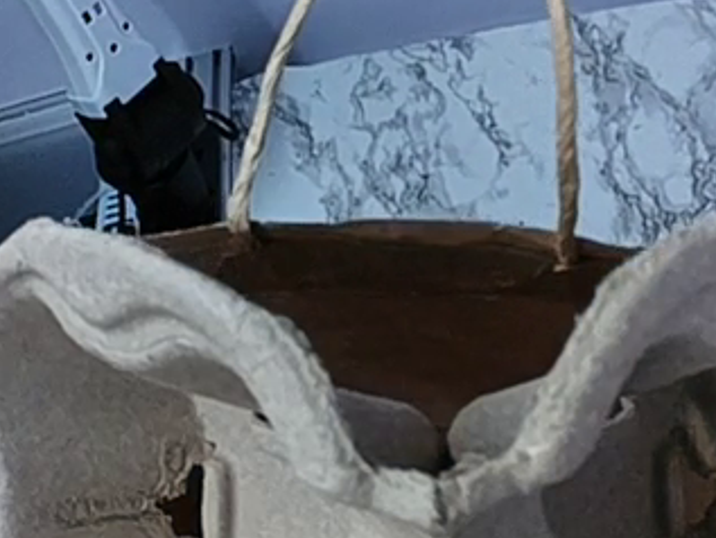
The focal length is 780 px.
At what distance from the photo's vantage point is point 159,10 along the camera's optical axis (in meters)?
0.732

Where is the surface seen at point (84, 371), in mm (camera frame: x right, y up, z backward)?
(-49, -19, -133)

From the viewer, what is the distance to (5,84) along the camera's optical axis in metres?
0.767

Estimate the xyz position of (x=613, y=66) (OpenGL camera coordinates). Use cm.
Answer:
(23.4, 18.6, -67.5)

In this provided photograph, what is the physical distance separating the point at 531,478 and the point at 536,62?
675mm

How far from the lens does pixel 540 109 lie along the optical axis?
0.656 m

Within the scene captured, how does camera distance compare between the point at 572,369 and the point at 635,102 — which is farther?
the point at 635,102

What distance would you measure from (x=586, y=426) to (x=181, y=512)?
0.314 ft

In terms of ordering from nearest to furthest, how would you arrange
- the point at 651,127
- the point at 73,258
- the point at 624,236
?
1. the point at 73,258
2. the point at 624,236
3. the point at 651,127

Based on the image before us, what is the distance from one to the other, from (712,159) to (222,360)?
0.596 metres

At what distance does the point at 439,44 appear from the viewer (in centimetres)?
73.6

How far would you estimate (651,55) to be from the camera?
677mm

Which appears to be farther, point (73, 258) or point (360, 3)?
point (360, 3)

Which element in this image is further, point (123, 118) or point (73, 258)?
point (123, 118)

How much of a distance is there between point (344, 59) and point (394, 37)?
6.4 centimetres

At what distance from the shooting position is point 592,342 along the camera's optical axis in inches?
2.92

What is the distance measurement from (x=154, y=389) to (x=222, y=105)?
24.78 inches

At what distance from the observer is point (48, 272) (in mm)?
107

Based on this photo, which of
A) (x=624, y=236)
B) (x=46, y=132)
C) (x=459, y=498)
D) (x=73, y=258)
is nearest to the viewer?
(x=459, y=498)

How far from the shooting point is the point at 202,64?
0.775m

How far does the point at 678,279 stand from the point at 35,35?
0.787 meters

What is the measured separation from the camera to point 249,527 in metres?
0.136

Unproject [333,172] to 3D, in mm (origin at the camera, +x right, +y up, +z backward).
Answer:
(-21, 80, -652)
